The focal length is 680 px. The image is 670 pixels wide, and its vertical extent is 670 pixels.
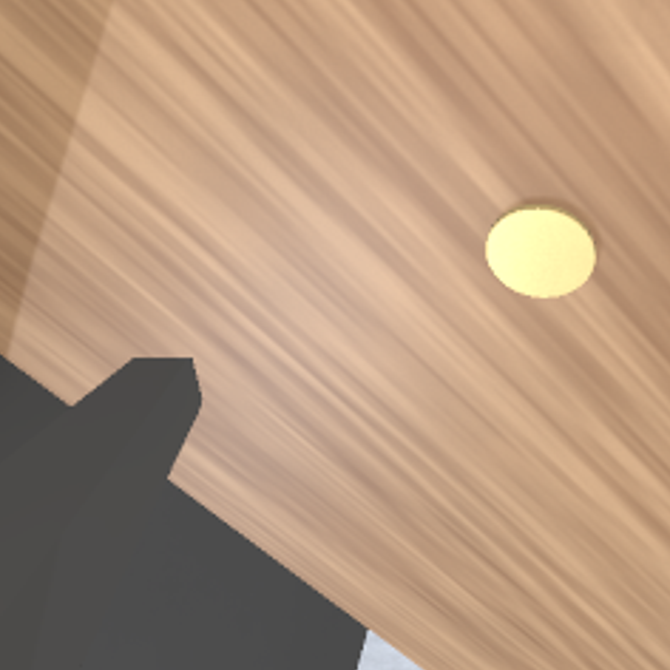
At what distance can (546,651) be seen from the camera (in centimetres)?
24.9

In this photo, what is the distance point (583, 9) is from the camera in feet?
0.336

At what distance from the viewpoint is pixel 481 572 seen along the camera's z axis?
0.229m

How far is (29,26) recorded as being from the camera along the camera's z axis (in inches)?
5.72

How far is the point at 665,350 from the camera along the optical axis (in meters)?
0.148

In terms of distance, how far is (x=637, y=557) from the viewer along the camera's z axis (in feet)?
0.661

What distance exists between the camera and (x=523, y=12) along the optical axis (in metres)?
0.107
